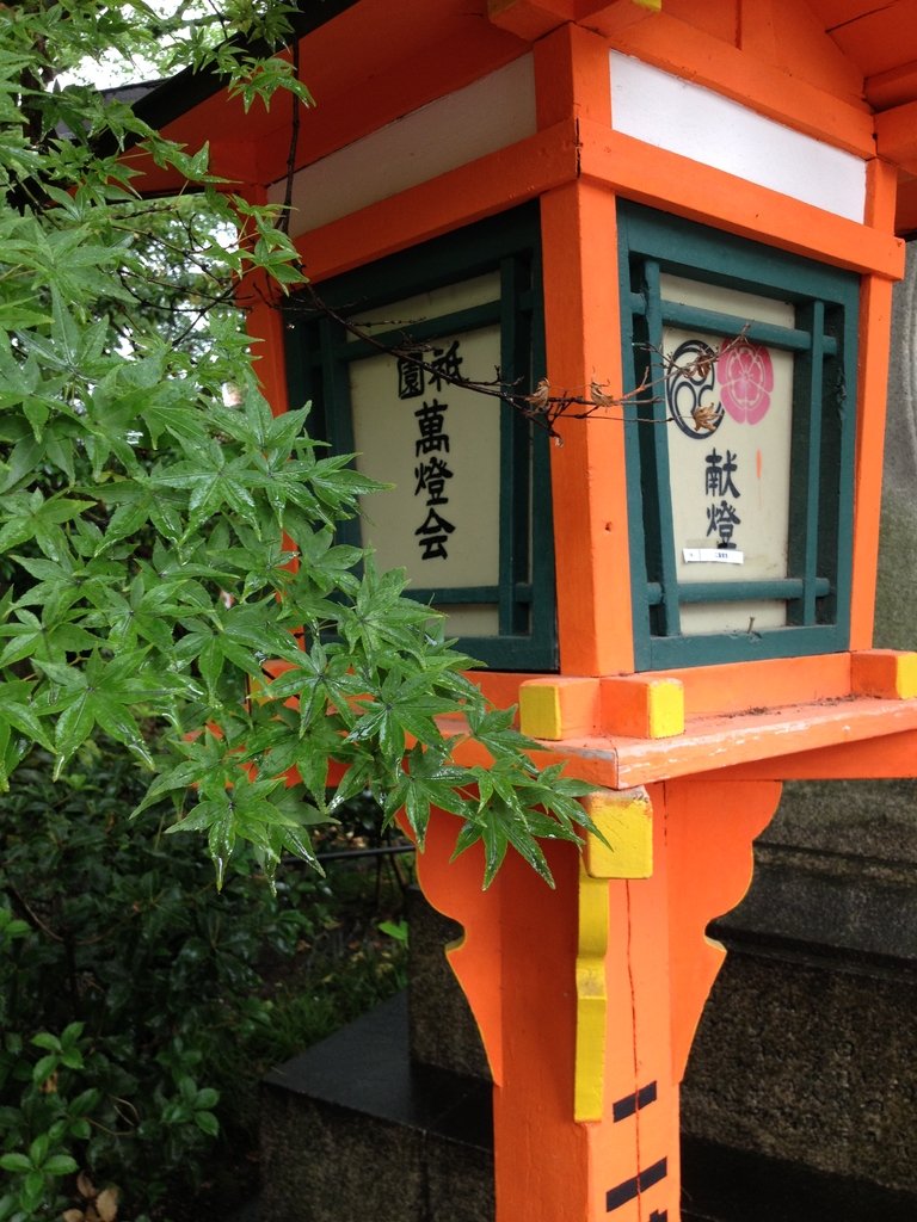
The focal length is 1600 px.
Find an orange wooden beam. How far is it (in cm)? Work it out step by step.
Position in the image: (733, 203)
Edge pixels: (579, 149), (903, 264)
Apparent span = sqrt((903 - 579)^2 + (264 - 149)^2) = 344 px
True span: about 28.4 cm
Depth = focal length * true span / apparent span = 1600 * 28.4 / 344 = 132.1 cm
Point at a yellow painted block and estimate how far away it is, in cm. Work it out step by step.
Position in the image: (591, 1001)
Edge pixels: (589, 1118), (594, 878)
Apparent span = sqrt((594 - 589)^2 + (1118 - 878)^2) = 240 px
True span: about 19.8 cm
Depth = focal length * true span / apparent span = 1600 * 19.8 / 240 = 132.0 cm
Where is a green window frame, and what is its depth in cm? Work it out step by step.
Position in the image: (516, 434)
Edge pixels: (406, 251), (535, 668)
Apparent span = sqrt((535 - 406)^2 + (668 - 251)^2) = 436 px
True span: about 36.5 cm
Depth = focal length * true span / apparent span = 1600 * 36.5 / 436 = 133.9 cm
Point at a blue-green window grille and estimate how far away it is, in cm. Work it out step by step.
Position in the image: (810, 440)
Edge pixels: (725, 235), (755, 656)
Apparent span = sqrt((755 - 725)^2 + (656 - 235)^2) = 422 px
True span: about 36.7 cm
Depth = focal length * true span / apparent span = 1600 * 36.7 / 422 = 139.1 cm
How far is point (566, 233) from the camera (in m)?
1.241
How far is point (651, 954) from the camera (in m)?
1.408
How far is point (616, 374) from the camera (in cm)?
126.2
